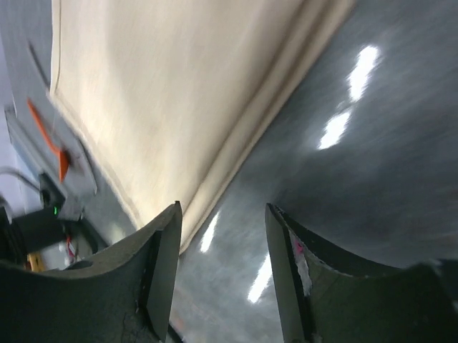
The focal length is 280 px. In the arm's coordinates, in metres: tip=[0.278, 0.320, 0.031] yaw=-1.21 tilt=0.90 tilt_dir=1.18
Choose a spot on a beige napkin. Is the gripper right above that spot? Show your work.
Beige napkin: pixel (170, 87)
Going straight down, the gripper lands at: (247, 200)
Error right in the picture ≈ -0.061 m
Error up in the picture ≈ 0.063 m
Picture right, in the arm's axes = (cos(yaw), sin(yaw)) = (cos(-1.21), sin(-1.21)) = (0.353, -0.936)
Picture up, in the arm's axes = (-sin(yaw), cos(yaw)) = (0.936, 0.353)
Move = error right × picture right + error up × picture up = -0.061 × (0.353, -0.936) + 0.063 × (0.936, 0.353) = (0.037, 0.079) m
Goal = tip + move = (0.278, 0.320) + (0.037, 0.079) = (0.315, 0.399) m
Distance to move = √(0.037² + 0.079²) = 0.087 m
Lined up (within 0.02 m)? 0.087 ≥ 0.02, so no
